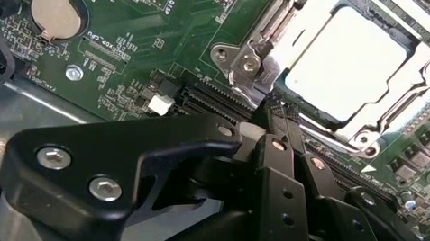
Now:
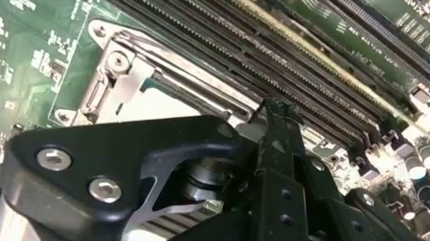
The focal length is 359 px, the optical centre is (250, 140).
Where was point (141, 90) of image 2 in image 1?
[332, 12]
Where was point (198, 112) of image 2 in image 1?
[389, 37]
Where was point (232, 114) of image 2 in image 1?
[420, 41]
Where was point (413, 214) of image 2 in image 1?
out of view
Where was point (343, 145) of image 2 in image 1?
out of view
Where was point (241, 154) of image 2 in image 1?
on the gripper
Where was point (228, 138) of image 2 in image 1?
on the gripper
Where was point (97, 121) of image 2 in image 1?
[263, 57]
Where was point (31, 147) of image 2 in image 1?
on the gripper
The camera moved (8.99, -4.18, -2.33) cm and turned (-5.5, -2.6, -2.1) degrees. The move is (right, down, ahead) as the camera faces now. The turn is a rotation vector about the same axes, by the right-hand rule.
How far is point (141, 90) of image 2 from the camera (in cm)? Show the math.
Same point in image 1: (332, 12)
Lens distortion: small
Corrected for the turn = (332, 12) rotated by (5.5, 2.6, 2.1) degrees = (359, -27)
Parallax in x = 359 − 141 = 218 px
Pixels from centre = 359 − 250 = 109 px
Depth = (focal length × move right − pixels from centre × move ahead) ÷ parallax = (359 × 8.99 − 109 × (-2.33)) ÷ 218 = (3227.41 − (-253.97)) ÷ 218 = 3481.38 ÷ 218 = 16.0 cm
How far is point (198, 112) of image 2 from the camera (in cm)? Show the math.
Same point in image 1: (389, 37)
Lens distortion: small
Corrected for the turn = (389, 37) rotated by (5.5, 2.6, 2.1) degrees = (418, 2)
Parallax in x = 418 − 198 = 220 px
Pixels from centre = 418 − 250 = 168 px
Depth = (focal length × move right − pixels from centre × move ahead) ÷ parallax = (359 × 8.99 − 168 × (-2.33)) ÷ 220 = (3227.41 − (-391.44)) ÷ 220 = 3618.85 ÷ 220 = 16.4 cm
